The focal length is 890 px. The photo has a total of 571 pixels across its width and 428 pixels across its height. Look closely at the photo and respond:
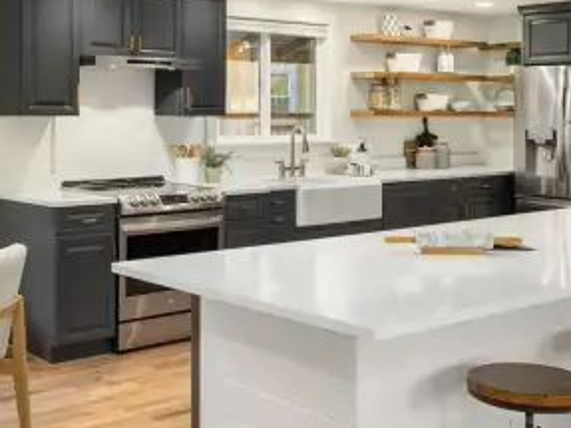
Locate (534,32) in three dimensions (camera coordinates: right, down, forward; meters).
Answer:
(2.05, -1.52, 7.76)

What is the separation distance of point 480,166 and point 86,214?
14.9 feet

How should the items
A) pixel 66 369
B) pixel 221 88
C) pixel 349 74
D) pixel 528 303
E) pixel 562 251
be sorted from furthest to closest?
pixel 349 74 > pixel 221 88 > pixel 66 369 > pixel 562 251 > pixel 528 303

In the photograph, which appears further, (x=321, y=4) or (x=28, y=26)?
(x=321, y=4)

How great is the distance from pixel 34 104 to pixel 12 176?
0.53 meters

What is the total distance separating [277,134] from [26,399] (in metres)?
3.76

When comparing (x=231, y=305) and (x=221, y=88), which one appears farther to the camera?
(x=221, y=88)

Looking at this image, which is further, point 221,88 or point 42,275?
point 221,88

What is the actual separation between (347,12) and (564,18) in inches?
68.2

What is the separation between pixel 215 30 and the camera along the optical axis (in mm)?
6068

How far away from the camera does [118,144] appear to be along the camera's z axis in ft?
19.6

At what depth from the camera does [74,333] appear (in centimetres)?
512

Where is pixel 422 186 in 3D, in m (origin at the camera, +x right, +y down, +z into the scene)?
(1.07, -0.23, 7.27)

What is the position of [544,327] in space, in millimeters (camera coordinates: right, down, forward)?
(885, 390, 3278)

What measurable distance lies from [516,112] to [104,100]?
3721 mm

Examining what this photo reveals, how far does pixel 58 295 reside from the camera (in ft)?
16.4

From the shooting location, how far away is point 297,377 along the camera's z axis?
9.14 feet

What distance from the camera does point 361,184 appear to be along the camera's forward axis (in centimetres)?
671

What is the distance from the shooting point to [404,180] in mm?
7060

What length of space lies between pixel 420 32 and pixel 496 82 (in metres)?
0.97

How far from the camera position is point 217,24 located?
608 cm

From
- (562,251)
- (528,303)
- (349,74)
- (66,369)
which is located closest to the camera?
(528,303)

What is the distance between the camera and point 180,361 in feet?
17.1
